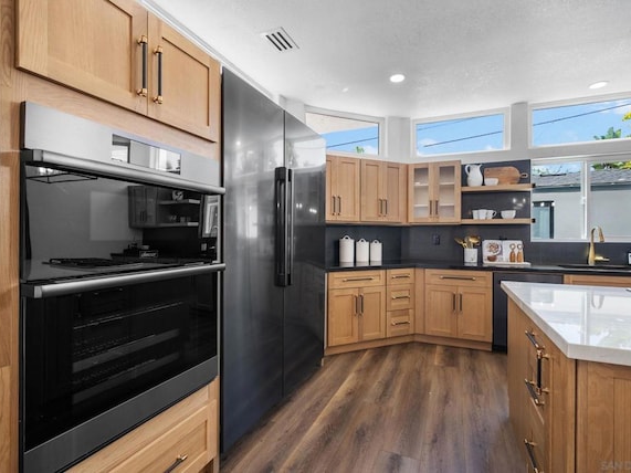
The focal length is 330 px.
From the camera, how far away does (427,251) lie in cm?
445

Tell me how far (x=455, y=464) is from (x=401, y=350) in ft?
6.16

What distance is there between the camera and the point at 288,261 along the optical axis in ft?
7.64

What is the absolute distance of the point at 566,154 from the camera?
3.79m

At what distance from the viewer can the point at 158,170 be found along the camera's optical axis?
1.32 metres

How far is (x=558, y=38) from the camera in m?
2.56

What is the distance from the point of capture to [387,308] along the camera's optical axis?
147 inches

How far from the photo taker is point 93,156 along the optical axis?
1.09 meters

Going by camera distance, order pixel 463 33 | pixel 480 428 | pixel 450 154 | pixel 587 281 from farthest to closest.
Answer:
pixel 450 154 → pixel 587 281 → pixel 463 33 → pixel 480 428

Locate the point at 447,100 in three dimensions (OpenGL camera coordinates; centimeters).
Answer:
(157, 162, -386)

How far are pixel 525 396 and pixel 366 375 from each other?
59.5 inches

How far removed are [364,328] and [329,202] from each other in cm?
146

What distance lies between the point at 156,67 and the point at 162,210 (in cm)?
56

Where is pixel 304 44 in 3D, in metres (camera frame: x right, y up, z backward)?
(-0.09, 1.61, -2.78)

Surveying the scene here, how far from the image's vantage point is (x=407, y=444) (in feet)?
6.38

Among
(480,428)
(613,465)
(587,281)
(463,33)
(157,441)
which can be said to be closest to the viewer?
(613,465)

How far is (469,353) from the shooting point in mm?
3503

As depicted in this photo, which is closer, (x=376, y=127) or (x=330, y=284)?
(x=330, y=284)

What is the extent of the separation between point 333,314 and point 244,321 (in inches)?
67.3

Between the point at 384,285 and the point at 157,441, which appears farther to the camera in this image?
the point at 384,285

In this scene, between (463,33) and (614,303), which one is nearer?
(614,303)

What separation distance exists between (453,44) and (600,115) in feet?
7.94

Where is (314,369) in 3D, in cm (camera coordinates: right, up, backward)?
(0, -116, -289)
